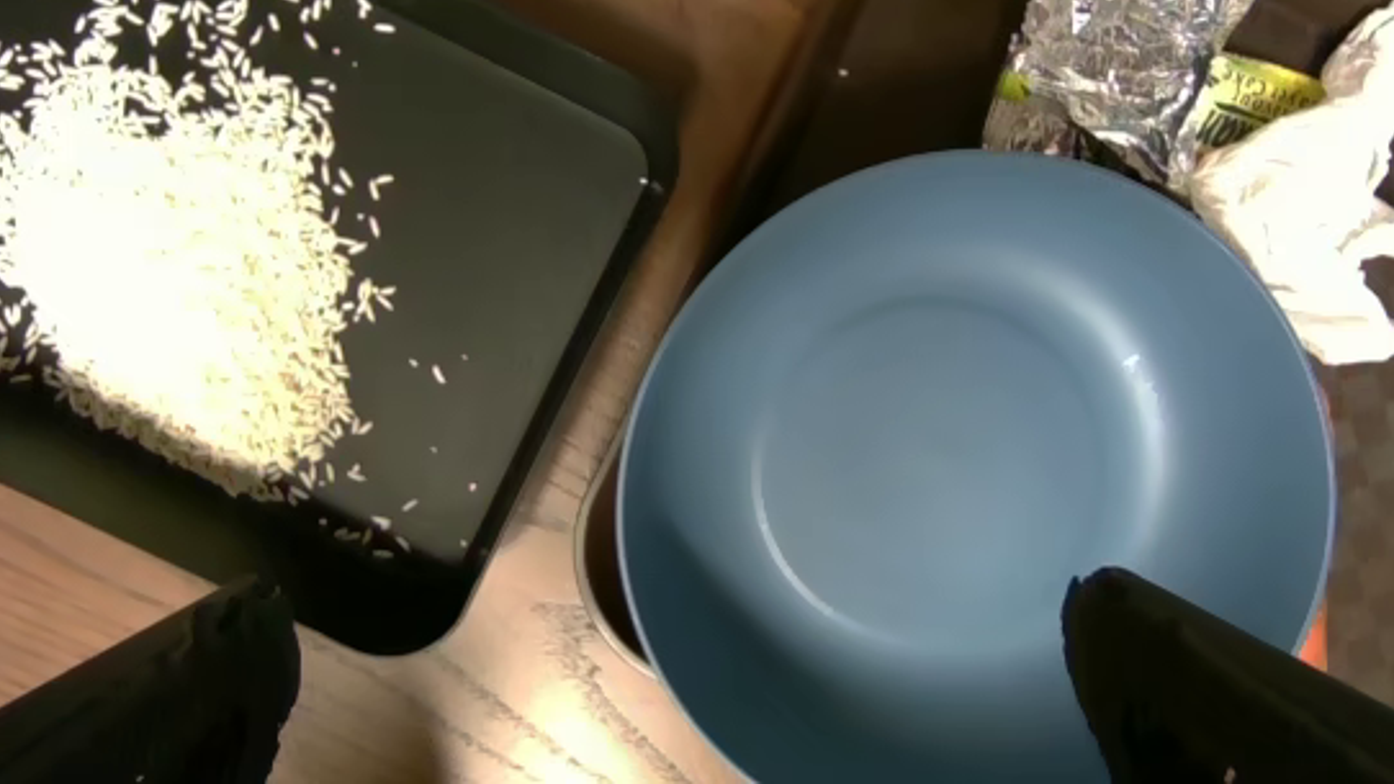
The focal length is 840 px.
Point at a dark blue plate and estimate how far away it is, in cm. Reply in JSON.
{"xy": [981, 402], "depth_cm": 27.7}
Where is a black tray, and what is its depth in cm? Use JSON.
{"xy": [518, 132], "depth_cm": 27.1}
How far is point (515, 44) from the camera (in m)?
0.266
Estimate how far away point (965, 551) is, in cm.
28.1
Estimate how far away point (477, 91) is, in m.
0.270
